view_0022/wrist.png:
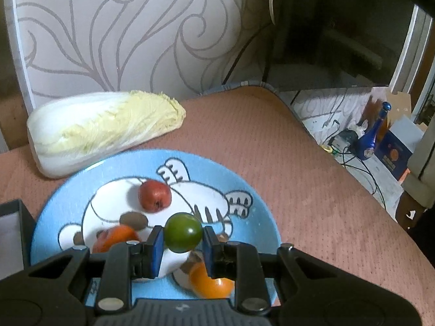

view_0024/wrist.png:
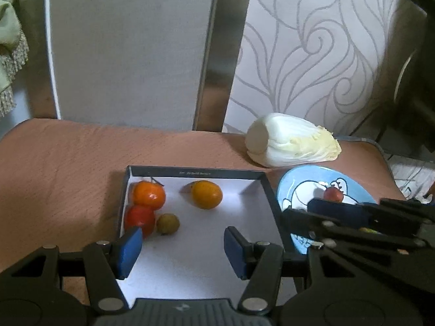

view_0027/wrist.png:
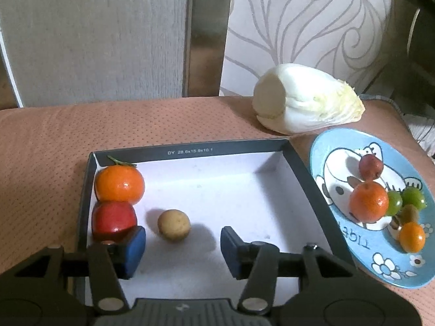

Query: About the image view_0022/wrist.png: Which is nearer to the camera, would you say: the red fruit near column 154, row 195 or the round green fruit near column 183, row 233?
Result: The round green fruit
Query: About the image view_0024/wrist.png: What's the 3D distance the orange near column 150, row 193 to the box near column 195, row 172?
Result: 2.4 in
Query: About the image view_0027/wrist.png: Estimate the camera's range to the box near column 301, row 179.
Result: 7.2 in
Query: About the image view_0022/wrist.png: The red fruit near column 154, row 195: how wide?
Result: 1.2 in
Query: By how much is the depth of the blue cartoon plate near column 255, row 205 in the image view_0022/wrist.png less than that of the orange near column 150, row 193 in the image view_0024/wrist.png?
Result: 1.9 in
